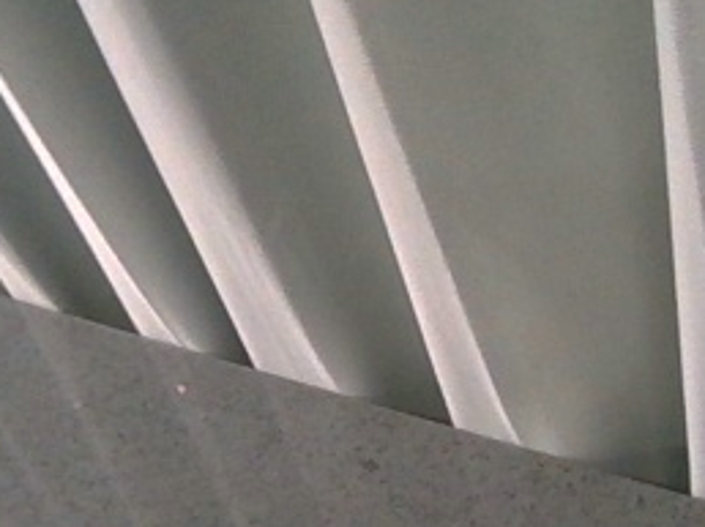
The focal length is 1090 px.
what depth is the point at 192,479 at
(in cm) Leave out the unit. 60.6
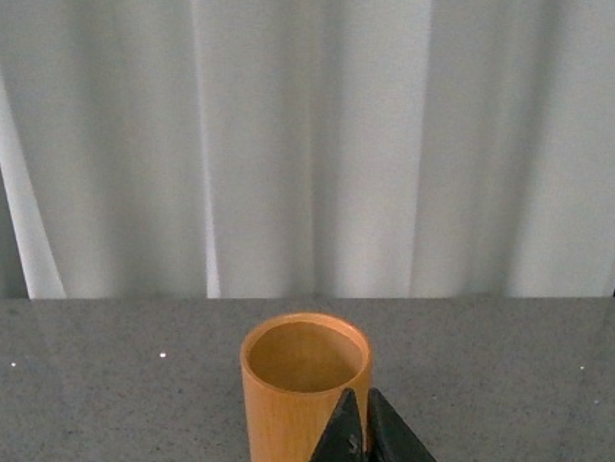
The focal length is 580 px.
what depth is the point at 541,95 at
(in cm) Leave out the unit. 56.4
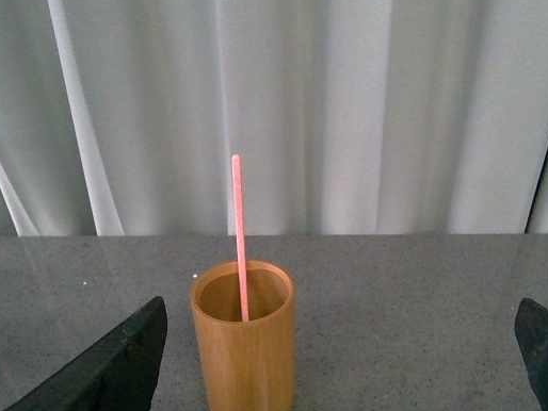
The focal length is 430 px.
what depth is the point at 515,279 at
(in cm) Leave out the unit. 53.7
